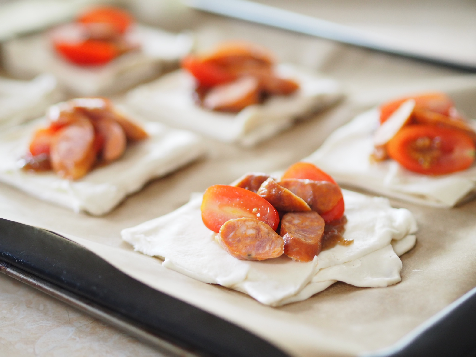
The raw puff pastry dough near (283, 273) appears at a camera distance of 30.8 cm.
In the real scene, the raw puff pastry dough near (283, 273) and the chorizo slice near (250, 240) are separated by 1.9 cm, point to point.
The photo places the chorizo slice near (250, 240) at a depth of 31.0 cm.
